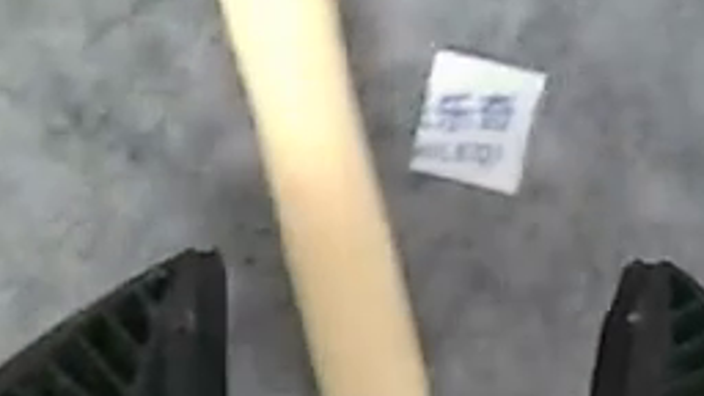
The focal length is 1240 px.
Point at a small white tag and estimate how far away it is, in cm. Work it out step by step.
Pixel: (482, 103)
Opposite edges: (462, 183), (491, 62)
Apparent size = √((491 − 462)² + (183 − 62)²) = 124 px
Real size ≈ 1.3 cm
Distance = focal length × real size ÷ apparent size = 1240 × 1.3 ÷ 124 = 13.0 cm
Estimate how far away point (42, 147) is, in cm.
12.6
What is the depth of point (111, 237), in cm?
12.9
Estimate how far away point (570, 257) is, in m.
0.138
